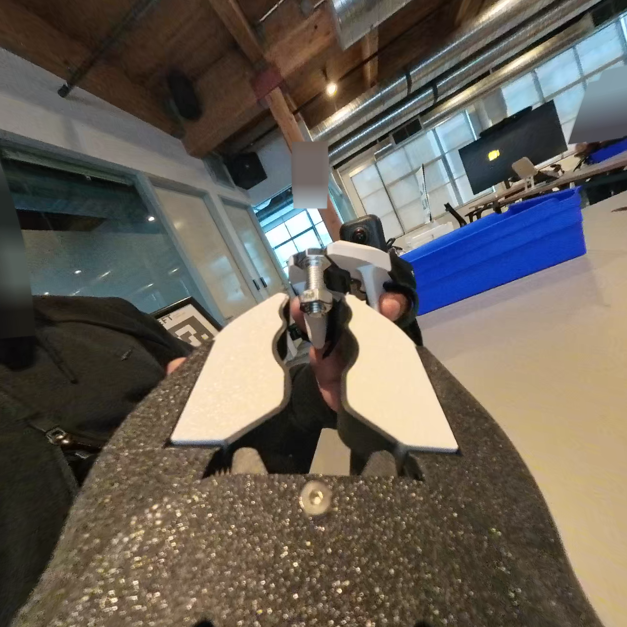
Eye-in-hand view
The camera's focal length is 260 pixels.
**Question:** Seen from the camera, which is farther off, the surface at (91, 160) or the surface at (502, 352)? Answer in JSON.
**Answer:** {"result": "surface at (91, 160)"}

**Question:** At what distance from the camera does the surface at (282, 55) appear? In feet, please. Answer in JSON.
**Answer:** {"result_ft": 8.9}

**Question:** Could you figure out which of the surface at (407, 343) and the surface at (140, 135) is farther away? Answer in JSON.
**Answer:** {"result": "surface at (140, 135)"}

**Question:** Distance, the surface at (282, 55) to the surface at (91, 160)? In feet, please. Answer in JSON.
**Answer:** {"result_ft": 7.1}

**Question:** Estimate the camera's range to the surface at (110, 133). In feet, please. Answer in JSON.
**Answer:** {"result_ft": 7.3}

